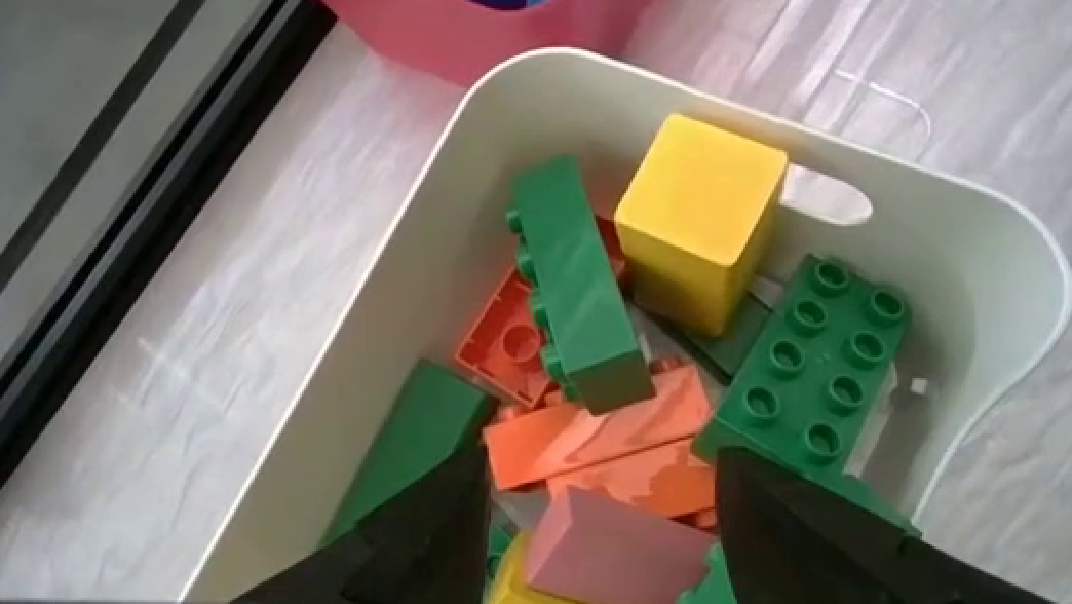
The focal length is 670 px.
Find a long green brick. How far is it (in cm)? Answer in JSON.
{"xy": [592, 356], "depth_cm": 16.0}
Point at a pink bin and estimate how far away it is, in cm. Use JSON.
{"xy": [450, 38], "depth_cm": 22.2}
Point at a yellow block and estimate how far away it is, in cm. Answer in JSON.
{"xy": [697, 206], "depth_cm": 14.9}
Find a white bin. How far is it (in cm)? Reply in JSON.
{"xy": [949, 243], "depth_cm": 14.7}
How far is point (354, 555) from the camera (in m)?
0.069
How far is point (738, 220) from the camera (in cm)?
14.6
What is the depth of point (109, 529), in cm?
26.5
